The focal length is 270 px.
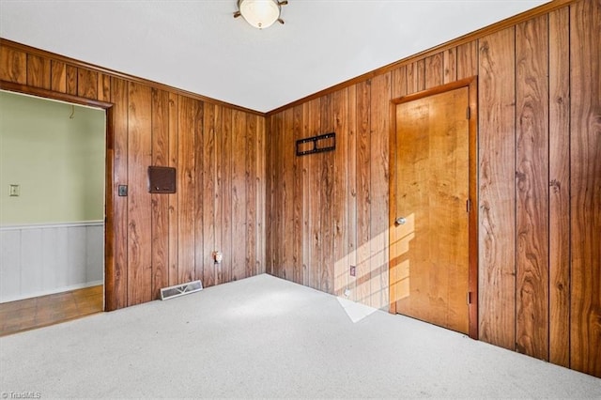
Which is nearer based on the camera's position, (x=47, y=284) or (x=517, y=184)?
(x=517, y=184)

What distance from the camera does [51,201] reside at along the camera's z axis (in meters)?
3.45

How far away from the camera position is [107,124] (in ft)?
9.45

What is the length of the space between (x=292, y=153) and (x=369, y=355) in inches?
105

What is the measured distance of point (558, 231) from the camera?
6.19 ft

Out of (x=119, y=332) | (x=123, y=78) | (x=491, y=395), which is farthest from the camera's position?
(x=123, y=78)

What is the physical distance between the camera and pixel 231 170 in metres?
3.90

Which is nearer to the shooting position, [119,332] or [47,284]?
[119,332]

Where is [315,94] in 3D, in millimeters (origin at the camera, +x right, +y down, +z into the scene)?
(186, -1351, 3492)

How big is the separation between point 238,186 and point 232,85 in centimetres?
138

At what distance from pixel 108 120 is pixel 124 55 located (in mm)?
719

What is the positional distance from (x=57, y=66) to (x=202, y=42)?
1.46 metres

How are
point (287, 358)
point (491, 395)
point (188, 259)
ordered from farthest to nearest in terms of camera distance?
point (188, 259)
point (287, 358)
point (491, 395)

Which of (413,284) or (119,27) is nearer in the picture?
(119,27)

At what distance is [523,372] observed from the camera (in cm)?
181

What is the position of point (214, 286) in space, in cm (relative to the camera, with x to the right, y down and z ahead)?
(-114, 116, 363)

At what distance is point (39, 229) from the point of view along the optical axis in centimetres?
335

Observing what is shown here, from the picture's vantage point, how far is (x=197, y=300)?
314 centimetres

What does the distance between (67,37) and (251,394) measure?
3.03m

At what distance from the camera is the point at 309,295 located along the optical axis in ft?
10.9

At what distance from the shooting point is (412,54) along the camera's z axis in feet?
8.36

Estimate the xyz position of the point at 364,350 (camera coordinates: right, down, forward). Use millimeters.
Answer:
(490, 1147, 2078)

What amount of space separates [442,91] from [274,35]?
1545 mm
